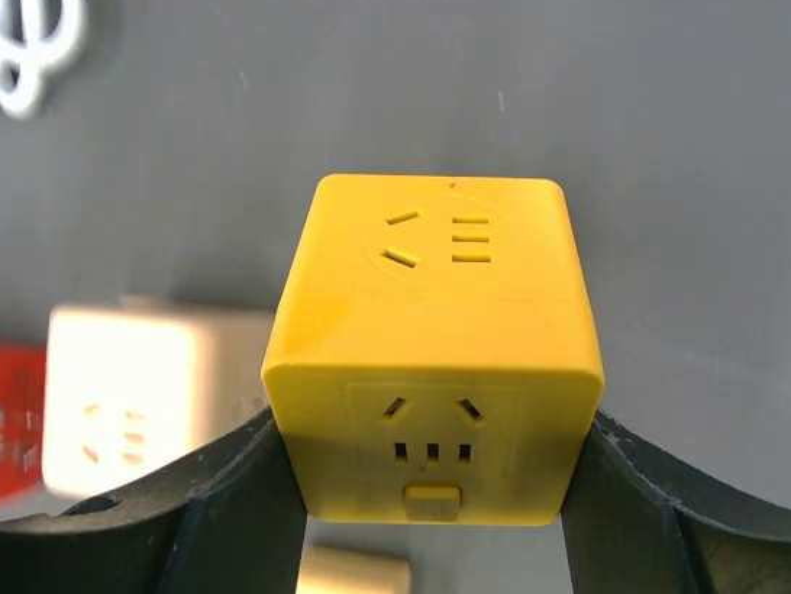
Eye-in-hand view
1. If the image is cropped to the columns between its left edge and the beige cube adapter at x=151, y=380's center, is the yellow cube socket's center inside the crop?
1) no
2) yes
1) no
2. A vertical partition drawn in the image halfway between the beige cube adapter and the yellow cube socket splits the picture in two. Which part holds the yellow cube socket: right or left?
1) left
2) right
2) right
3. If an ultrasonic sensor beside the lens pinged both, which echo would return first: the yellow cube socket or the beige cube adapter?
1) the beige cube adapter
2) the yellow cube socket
2) the yellow cube socket
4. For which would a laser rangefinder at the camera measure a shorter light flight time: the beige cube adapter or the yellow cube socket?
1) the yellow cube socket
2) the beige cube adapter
1) the yellow cube socket
